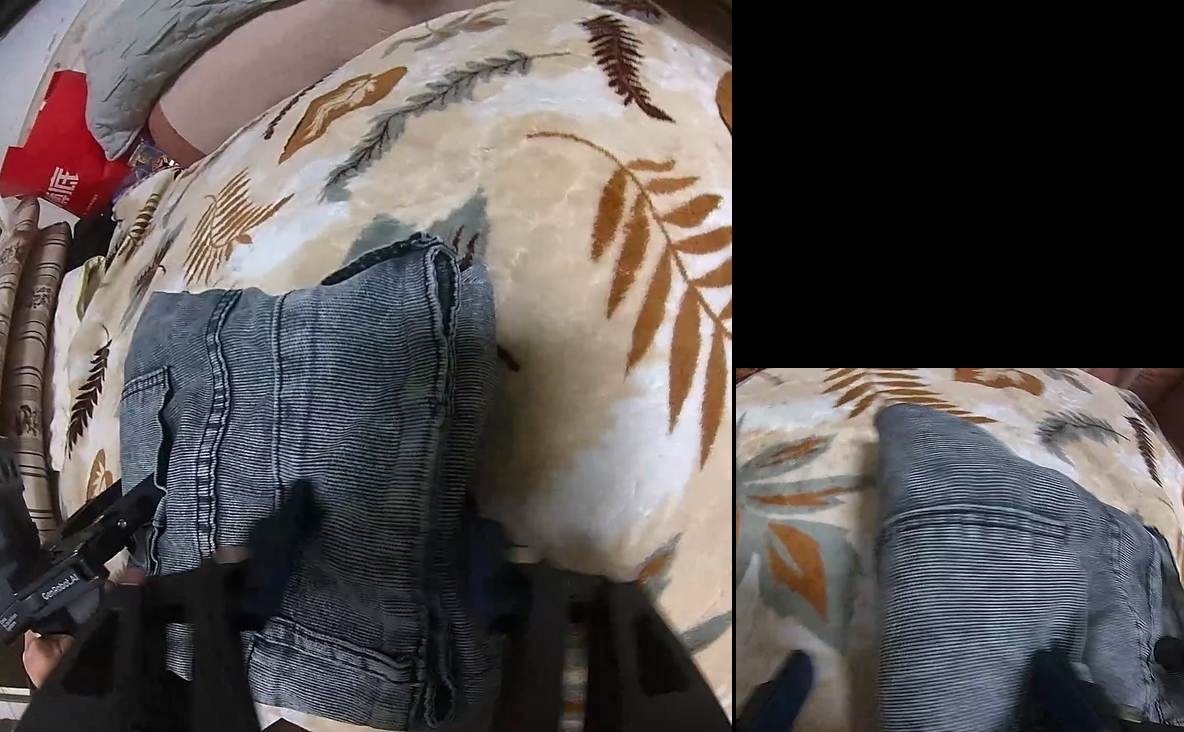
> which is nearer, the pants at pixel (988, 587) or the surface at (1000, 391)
The pants at pixel (988, 587) is nearer.
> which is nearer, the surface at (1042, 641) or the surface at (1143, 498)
The surface at (1042, 641) is nearer.
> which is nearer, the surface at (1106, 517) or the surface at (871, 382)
The surface at (1106, 517) is nearer.
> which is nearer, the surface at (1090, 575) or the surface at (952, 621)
The surface at (952, 621) is nearer.
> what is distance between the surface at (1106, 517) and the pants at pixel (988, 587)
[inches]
They're about 3.6 inches apart.
